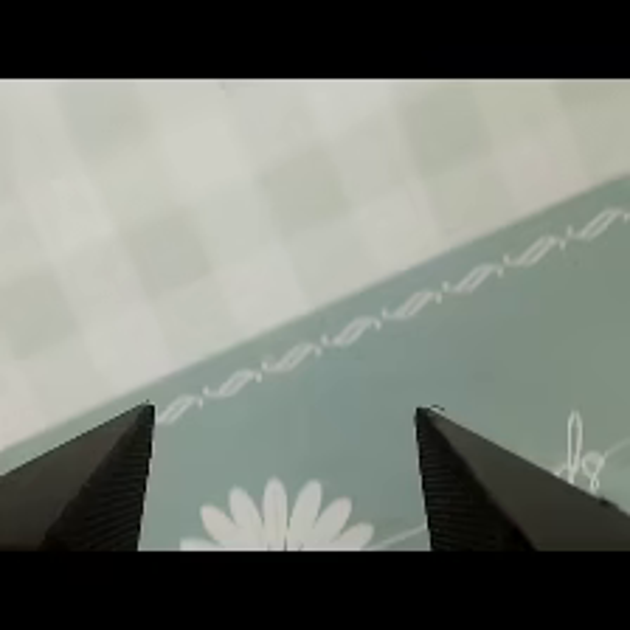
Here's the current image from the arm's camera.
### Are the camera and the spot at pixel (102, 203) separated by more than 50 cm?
no

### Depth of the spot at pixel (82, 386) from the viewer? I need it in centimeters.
36.1 cm

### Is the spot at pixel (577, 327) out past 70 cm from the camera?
no

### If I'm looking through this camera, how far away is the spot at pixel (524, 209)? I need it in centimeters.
35.3 cm

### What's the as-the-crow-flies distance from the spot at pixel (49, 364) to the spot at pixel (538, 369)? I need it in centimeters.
26.2 cm

